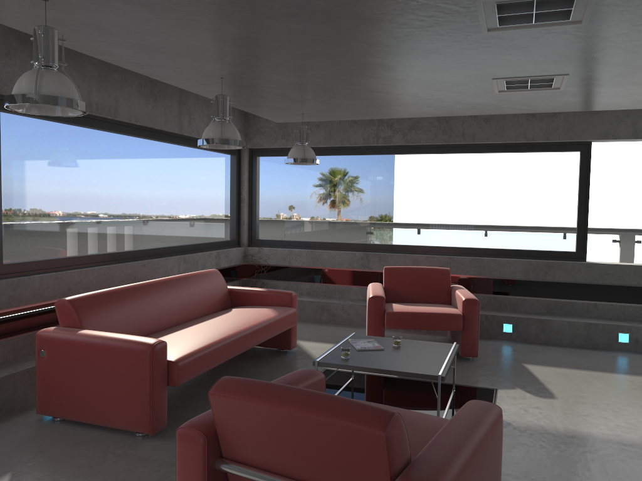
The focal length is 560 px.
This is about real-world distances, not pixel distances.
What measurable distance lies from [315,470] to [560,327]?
532 centimetres

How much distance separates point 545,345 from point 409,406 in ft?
9.42

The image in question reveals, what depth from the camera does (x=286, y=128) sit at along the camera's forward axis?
8079 millimetres

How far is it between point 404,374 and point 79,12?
3088 millimetres

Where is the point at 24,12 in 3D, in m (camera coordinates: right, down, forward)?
(-1.63, -1.25, 3.05)

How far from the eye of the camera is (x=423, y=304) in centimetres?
634

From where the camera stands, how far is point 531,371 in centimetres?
554

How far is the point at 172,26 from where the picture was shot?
10.7 ft

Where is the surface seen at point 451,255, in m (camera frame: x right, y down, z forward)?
(1.75, 0.20, 7.49)

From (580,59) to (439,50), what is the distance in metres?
1.02

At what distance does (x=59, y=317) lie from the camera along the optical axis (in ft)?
13.8

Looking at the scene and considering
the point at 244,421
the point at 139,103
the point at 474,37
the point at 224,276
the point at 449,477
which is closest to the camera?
the point at 449,477

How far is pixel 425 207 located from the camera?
301 inches

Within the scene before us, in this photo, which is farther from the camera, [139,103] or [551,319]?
[551,319]

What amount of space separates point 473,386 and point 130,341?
3021mm

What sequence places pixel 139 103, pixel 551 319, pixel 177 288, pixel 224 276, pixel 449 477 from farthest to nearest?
pixel 224 276 → pixel 551 319 → pixel 139 103 → pixel 177 288 → pixel 449 477

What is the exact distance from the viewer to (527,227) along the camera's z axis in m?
7.22

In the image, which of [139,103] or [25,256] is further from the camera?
[139,103]

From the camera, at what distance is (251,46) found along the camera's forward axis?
3.62m

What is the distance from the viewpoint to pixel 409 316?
580 cm

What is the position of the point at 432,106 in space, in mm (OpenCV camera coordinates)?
(1131, -1367, 5650)

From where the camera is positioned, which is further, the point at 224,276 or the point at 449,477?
the point at 224,276

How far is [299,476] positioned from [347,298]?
573cm
